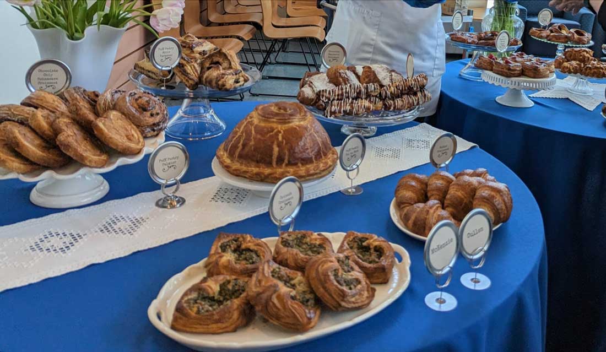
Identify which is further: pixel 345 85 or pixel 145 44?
pixel 145 44

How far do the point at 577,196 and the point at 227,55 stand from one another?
1213 millimetres

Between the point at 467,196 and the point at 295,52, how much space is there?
215 inches

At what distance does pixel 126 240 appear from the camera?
41.3 inches

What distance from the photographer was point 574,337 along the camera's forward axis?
1.68 m

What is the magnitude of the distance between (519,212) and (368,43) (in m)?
1.06

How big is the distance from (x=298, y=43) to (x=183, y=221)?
6028 mm

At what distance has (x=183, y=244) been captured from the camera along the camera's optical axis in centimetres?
104

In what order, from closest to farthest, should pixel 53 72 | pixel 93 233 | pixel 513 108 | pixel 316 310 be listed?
pixel 316 310 → pixel 93 233 → pixel 53 72 → pixel 513 108

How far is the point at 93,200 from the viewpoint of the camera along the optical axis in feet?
3.92

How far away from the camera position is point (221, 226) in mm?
1115

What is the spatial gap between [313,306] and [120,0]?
113 centimetres

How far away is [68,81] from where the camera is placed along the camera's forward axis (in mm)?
1345

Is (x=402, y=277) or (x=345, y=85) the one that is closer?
(x=402, y=277)

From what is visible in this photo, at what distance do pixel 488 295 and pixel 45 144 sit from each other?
2.91 feet

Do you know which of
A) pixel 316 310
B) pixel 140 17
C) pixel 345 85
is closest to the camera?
pixel 316 310

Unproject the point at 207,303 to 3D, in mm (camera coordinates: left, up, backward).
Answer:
(136, -182, -765)

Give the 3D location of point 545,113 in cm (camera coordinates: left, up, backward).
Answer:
(-90, 23, -198)

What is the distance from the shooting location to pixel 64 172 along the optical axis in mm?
1086

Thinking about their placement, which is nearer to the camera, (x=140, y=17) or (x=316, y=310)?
(x=316, y=310)

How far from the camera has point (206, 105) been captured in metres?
1.67

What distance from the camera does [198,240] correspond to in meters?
1.06

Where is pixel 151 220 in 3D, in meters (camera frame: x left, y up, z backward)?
(0.32, -0.09, -1.13)
